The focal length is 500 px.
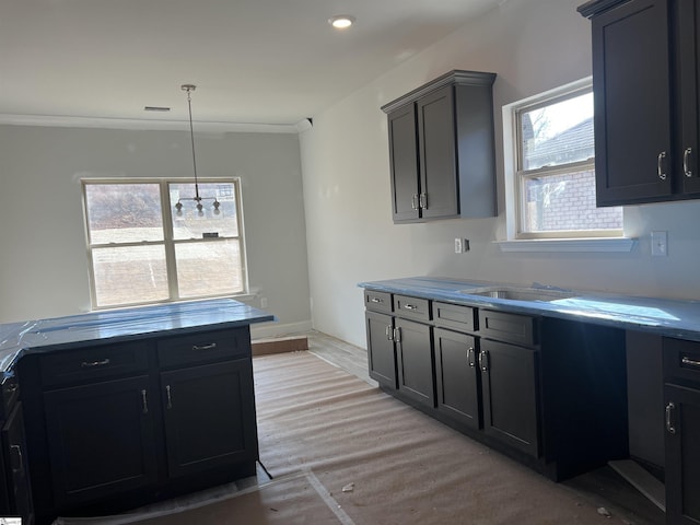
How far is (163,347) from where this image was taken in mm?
2436

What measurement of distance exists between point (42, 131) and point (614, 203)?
5.48m

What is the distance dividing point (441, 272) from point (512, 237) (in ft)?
2.61

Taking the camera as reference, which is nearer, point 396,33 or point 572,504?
point 572,504

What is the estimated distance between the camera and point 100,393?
2324 mm

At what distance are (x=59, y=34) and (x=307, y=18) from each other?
1640 mm

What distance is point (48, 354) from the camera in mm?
2236

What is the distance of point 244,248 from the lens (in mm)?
6281

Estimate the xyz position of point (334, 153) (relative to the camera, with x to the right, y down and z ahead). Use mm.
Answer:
(-180, -1236, 5633)

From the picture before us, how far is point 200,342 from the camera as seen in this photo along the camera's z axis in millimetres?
2502

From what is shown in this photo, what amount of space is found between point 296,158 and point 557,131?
13.2 feet

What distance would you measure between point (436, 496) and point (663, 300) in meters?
1.45

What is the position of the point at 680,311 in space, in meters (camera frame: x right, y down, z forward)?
(1.40, 0.21, 2.10)

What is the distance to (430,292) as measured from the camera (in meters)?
3.19

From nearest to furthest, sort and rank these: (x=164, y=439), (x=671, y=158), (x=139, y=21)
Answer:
1. (x=671, y=158)
2. (x=164, y=439)
3. (x=139, y=21)

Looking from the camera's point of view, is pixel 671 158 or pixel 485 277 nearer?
pixel 671 158

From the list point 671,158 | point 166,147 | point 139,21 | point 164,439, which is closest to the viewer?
point 671,158

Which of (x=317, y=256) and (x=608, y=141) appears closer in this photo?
(x=608, y=141)

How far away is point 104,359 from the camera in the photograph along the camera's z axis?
233cm

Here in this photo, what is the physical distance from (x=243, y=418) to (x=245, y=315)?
0.54 meters

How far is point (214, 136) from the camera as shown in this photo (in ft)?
19.8

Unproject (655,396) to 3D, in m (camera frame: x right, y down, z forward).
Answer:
(1.55, 0.68, 2.52)

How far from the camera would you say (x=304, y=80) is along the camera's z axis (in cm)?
459
